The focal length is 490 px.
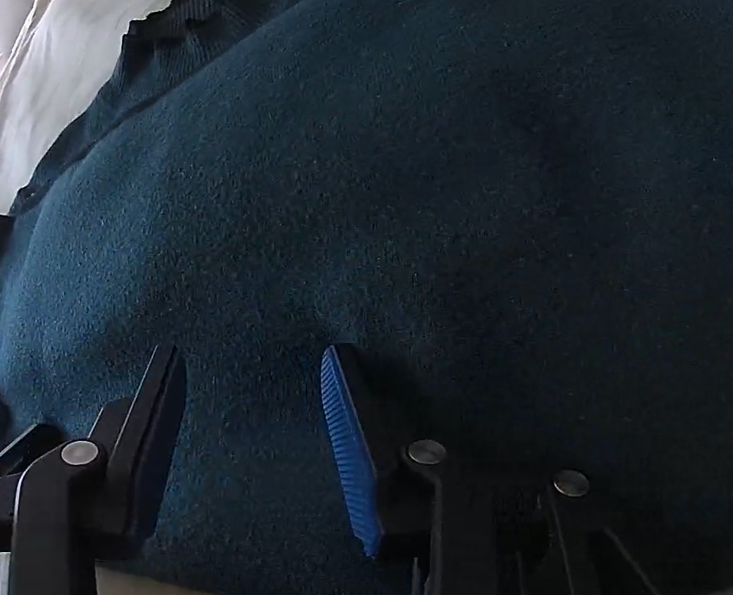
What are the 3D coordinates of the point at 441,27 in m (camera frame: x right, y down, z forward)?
(0.029, -0.086, 0.142)

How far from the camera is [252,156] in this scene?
0.546 feet

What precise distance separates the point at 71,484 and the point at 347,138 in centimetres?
12.3

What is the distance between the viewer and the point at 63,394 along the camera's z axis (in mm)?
195

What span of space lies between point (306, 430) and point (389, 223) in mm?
61

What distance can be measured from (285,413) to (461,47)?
12.1 centimetres

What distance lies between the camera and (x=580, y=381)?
0.101m

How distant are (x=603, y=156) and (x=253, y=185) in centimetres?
11.2

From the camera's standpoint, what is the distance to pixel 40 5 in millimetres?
799

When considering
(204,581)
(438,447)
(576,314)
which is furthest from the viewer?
(204,581)

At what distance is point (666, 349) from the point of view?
0.093 m

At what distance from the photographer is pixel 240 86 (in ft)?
0.603

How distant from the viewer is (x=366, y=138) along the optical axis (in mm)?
143

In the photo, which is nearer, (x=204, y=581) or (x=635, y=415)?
(x=635, y=415)

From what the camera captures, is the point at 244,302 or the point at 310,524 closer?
the point at 310,524

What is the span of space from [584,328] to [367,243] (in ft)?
0.208

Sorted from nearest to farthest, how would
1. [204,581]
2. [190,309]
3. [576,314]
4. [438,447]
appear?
[438,447], [576,314], [204,581], [190,309]

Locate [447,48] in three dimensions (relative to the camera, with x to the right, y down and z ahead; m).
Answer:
(0.028, -0.076, 0.138)

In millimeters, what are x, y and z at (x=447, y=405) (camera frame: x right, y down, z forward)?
(20, 26, 114)

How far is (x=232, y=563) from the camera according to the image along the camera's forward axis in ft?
0.417

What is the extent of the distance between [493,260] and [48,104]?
0.496 meters

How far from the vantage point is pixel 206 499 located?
13.8cm

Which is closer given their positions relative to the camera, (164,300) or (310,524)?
(310,524)
